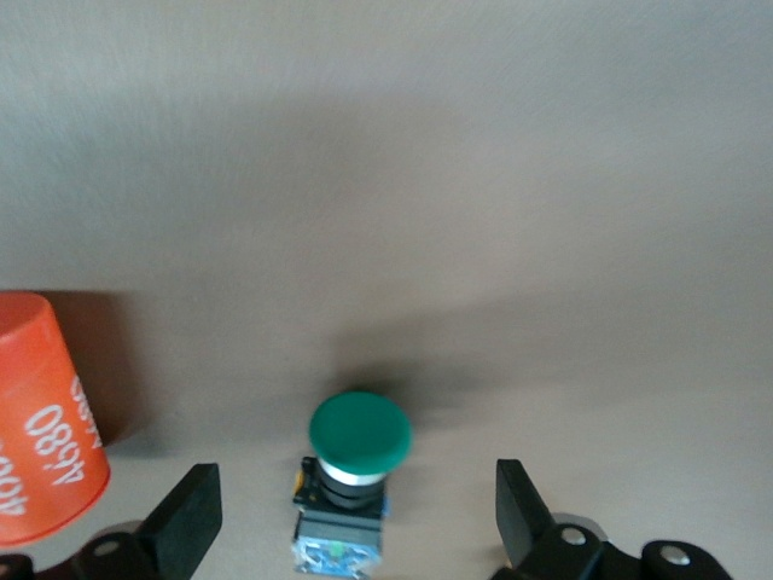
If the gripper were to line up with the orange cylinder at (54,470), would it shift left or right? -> left
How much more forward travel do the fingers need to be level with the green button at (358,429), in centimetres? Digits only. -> 1.1
